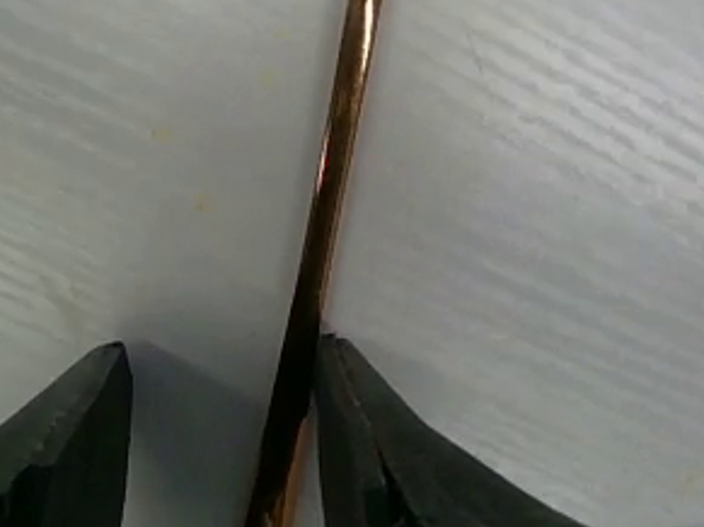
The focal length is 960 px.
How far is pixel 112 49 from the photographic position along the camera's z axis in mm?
139

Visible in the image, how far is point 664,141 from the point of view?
147 mm

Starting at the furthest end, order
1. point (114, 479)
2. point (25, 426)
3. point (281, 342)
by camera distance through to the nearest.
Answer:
point (281, 342) → point (114, 479) → point (25, 426)

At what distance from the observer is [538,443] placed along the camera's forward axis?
0.156 meters

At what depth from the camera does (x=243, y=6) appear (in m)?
0.139

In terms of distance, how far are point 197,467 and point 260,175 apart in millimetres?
48

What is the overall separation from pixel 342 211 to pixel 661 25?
54 millimetres

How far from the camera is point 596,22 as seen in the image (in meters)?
0.142

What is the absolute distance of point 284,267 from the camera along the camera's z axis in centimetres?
14.7

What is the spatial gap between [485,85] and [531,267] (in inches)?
1.12

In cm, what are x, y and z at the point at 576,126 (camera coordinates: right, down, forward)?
(3.3, -2.0, 14.5)

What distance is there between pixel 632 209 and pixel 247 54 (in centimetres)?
6.2

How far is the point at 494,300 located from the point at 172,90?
0.192 feet

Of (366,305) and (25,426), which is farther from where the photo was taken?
(366,305)

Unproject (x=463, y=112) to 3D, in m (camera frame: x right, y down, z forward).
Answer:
(0.016, -0.022, 0.144)

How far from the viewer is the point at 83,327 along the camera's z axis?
14.7 cm

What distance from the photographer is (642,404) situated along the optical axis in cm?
15.6

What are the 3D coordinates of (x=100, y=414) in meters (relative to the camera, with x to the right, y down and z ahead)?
(-0.031, 0.019, 0.118)

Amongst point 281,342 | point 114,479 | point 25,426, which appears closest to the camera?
point 25,426

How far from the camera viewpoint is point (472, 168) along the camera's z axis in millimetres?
146

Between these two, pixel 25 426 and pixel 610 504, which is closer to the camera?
pixel 25 426

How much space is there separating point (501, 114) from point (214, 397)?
62 mm

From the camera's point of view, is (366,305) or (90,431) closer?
(90,431)
